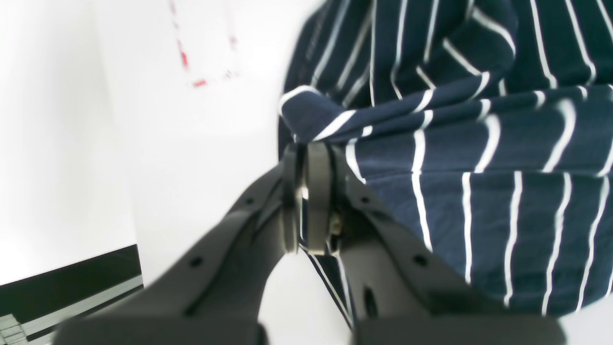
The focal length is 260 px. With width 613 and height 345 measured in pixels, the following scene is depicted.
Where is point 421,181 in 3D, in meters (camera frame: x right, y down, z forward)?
(0.093, 0.005, 0.221)

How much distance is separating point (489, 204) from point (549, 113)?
86 millimetres

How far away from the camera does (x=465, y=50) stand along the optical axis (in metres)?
0.22

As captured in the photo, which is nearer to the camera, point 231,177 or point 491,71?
point 491,71

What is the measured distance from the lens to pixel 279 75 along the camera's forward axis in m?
0.29

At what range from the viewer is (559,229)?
20.5 centimetres

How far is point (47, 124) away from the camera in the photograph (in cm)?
48.4

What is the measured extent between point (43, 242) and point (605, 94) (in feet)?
2.73

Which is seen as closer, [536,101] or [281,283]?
[536,101]

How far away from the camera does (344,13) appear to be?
26.2 cm

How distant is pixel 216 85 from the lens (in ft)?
1.08

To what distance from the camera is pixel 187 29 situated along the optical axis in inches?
13.59

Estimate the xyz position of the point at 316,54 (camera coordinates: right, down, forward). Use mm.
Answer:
(5, -128, 275)

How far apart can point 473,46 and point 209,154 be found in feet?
1.01

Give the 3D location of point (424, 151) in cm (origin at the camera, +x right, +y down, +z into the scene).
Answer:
(9.4, -2.0, 21.6)

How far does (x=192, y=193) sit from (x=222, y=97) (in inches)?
5.33

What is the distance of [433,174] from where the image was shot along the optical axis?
0.22 m

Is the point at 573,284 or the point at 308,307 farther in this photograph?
the point at 308,307

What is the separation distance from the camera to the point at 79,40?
1.560ft

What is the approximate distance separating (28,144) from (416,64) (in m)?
0.67

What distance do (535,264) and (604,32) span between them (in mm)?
192
